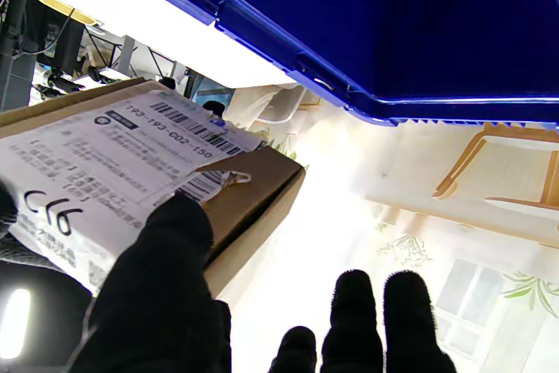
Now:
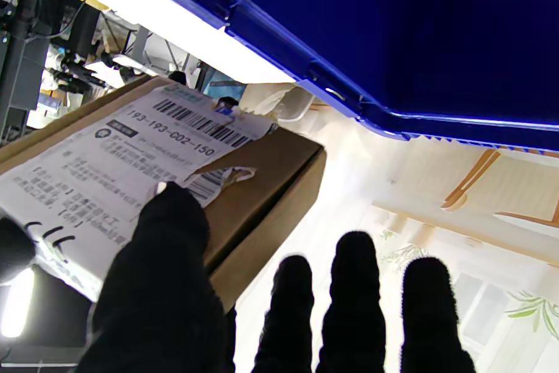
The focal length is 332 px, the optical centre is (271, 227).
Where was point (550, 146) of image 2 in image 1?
[531, 117]
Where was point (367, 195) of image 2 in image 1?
[359, 189]
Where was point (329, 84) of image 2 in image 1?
[317, 74]
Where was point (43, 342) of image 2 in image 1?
[42, 362]
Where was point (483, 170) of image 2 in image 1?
[471, 158]
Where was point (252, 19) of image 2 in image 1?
[241, 14]
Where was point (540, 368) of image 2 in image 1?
[539, 345]
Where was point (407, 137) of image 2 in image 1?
[395, 123]
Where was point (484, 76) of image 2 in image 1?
[464, 58]
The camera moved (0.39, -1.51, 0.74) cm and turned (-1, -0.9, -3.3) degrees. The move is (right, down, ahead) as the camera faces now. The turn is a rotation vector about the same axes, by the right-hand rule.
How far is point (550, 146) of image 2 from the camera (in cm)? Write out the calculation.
In image 1: (531, 117)
Lens distortion: small
Without the rotation = (531, 117) rotated by (1, 0.9, 3.3) degrees = (547, 125)
Disparity in y = 125 - 146 = -21 px
Pixels from centre = 125 - 227 = -102 px
Depth = (focal length * move down - pixels from centre * move ahead) / disparity = (332 * (-1.51) - (-102) * 0.74) / (-21) = (-501.32 - (-75.48)) / (-21) = -425.84 / (-21) = 20.3 cm
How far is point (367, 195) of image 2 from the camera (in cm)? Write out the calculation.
In image 1: (359, 189)
Lens distortion: small
Without the rotation = (359, 189) rotated by (1, 0.9, 3.3) degrees = (367, 188)
Disparity in y = 188 - 195 = -7 px, too small to triangulate
Depth by eye ≈ 75.0 cm
